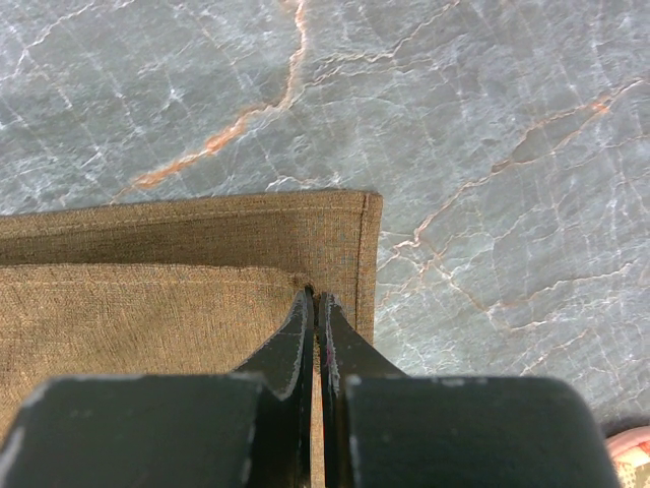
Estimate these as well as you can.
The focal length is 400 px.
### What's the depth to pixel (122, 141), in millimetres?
167 millimetres

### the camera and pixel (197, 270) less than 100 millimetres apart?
no

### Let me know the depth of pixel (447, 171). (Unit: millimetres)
203 millimetres

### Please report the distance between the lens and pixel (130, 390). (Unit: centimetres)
3.4 centimetres

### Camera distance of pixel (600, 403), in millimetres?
271 millimetres

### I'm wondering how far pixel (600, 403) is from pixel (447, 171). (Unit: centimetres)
20.6 centimetres

